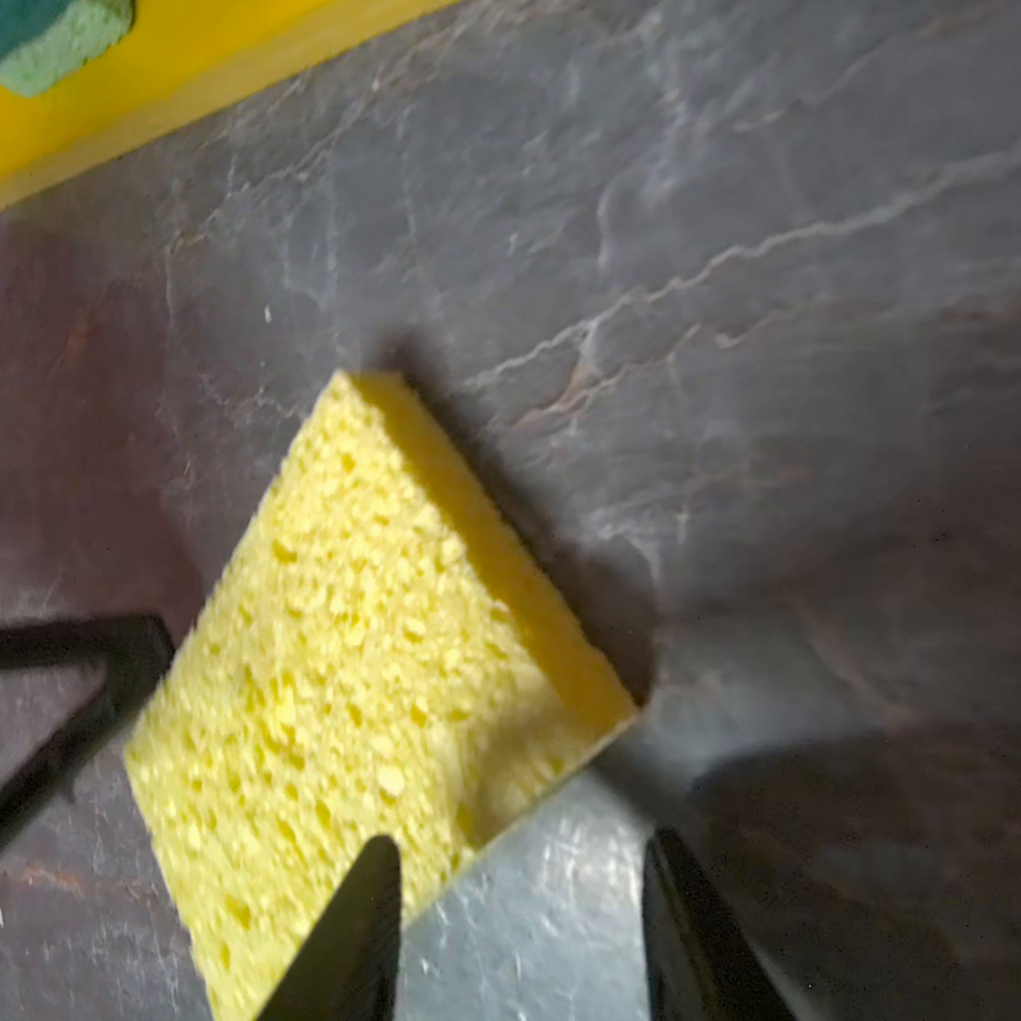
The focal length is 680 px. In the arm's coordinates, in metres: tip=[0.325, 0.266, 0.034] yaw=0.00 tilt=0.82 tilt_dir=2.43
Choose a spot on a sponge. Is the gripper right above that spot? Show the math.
Sponge: at (363, 674)
Going straight down, the gripper lands at: (581, 822)
Error right in the picture ≈ -0.032 m
Error up in the picture ≈ 0.021 m
Picture right, in the arm's axes = (cos(yaw), sin(yaw)) = (cos(0.00), sin(0.00)) = (1.000, 0.000)
Picture up, in the arm's axes = (-sin(yaw), cos(yaw)) = (0.000, 1.000)
Move = error right * picture right + error up * picture up = -0.032 * (1.000, 0.000) + 0.021 * (0.000, 1.000) = (-0.032, 0.021) m
New position = tip + move = (0.325, 0.266) + (-0.032, 0.021) = (0.293, 0.287) m
Distance to move = sqrt((-0.032)^2 + 0.021^2) = 0.038 m
Lined up (within 0.02 m)? 0.038 >= 0.02, so no
